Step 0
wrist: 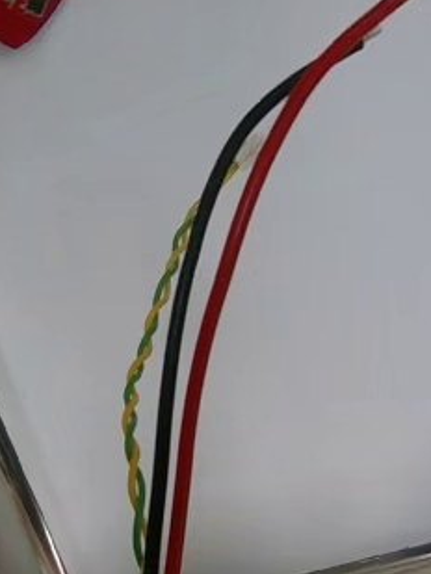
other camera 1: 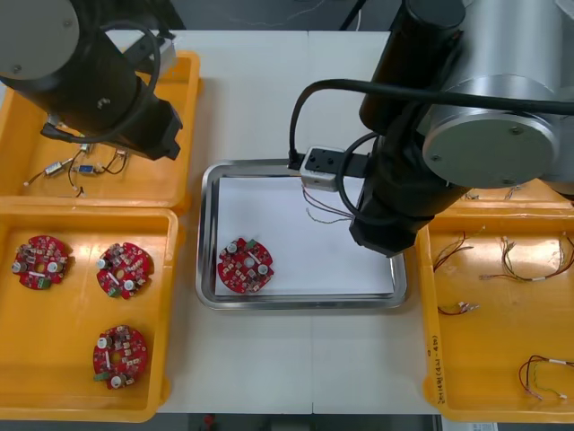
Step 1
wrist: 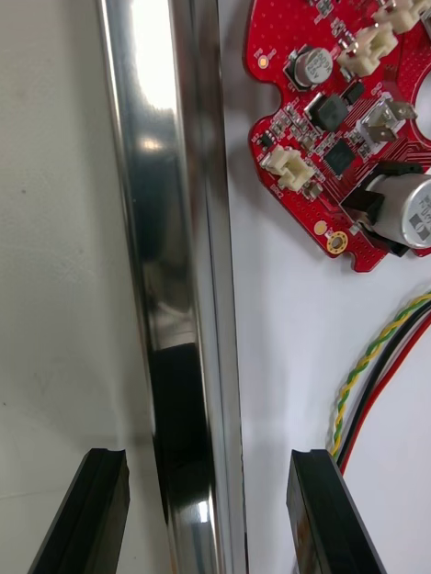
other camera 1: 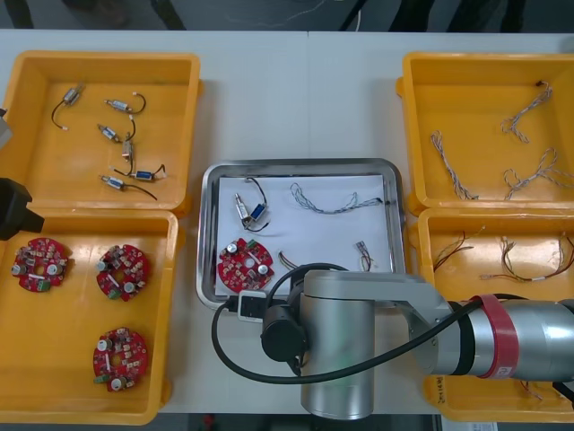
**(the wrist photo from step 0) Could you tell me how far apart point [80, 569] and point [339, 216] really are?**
roughly 0.158 m

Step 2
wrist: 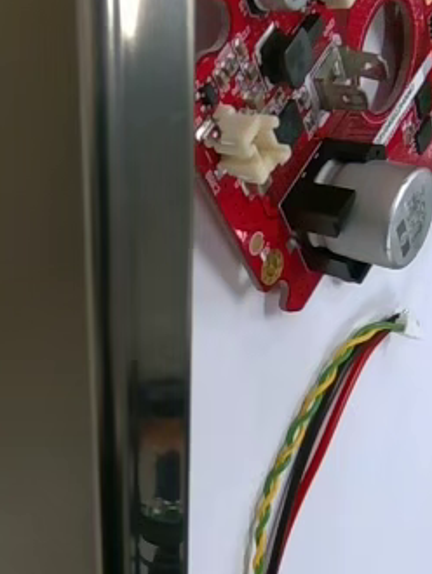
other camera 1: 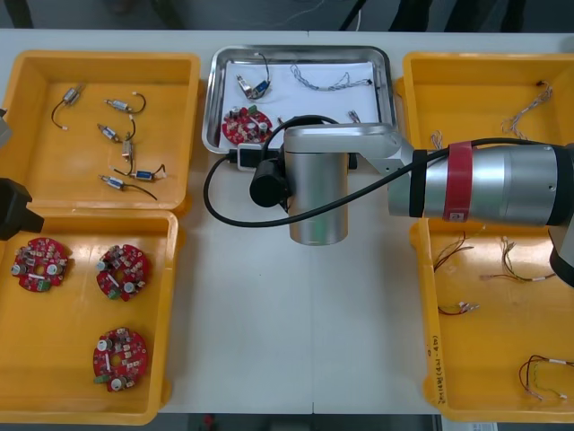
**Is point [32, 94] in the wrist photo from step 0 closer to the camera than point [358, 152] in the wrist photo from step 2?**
no

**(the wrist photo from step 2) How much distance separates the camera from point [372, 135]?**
roughly 0.171 m

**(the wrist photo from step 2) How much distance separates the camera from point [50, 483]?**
roughly 0.126 m

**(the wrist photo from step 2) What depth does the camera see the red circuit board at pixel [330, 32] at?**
roughly 0.154 m

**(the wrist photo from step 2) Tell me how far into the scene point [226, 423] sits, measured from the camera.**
roughly 0.163 m

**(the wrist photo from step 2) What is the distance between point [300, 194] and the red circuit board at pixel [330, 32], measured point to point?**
roughly 0.034 m

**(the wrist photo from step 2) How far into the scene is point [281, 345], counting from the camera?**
roughly 0.174 m

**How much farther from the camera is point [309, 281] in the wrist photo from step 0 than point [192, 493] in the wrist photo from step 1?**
0.163 m

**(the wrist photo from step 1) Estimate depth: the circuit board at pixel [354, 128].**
roughly 0.083 m

